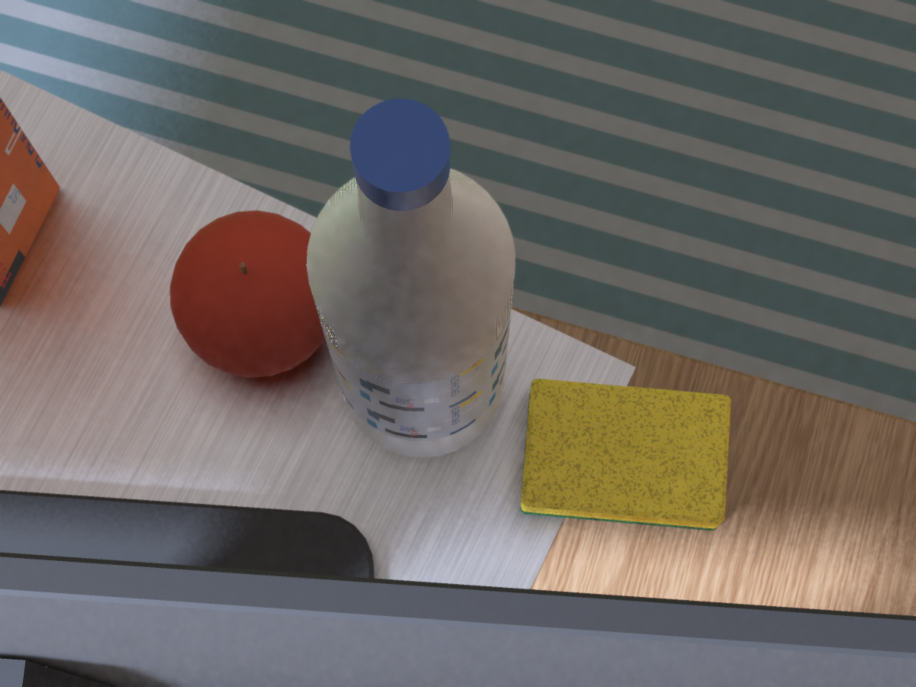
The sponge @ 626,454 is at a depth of 77.9 centimeters.
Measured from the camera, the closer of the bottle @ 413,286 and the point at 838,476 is the bottle @ 413,286.
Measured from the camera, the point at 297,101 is 182.3 centimeters away.
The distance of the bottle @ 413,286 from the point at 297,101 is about 126.3 centimeters.
